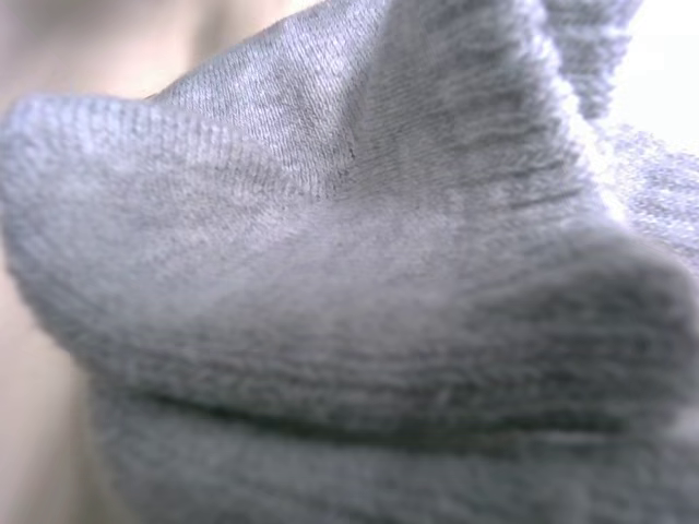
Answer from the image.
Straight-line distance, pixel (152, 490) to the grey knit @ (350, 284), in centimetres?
6.0 cm

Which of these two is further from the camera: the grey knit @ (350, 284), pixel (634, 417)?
the grey knit @ (350, 284)

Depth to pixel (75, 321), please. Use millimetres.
102 mm

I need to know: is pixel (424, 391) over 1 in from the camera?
yes

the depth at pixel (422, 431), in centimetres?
7.1 cm

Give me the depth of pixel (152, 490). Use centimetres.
8.8 cm

